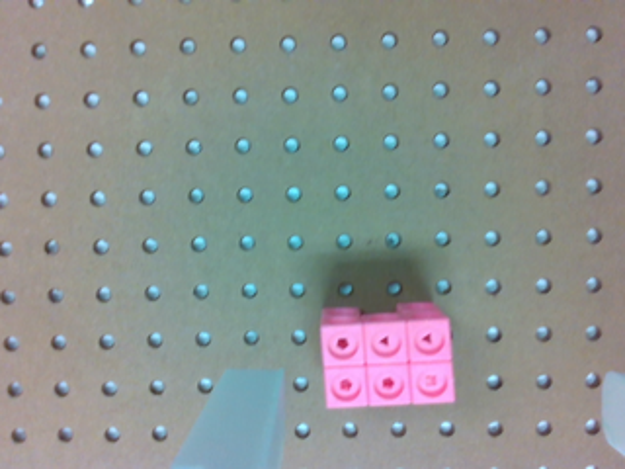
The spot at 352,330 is 0.039 metres above the table.
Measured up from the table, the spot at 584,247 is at 0.000 metres.
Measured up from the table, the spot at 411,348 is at 0.039 metres.
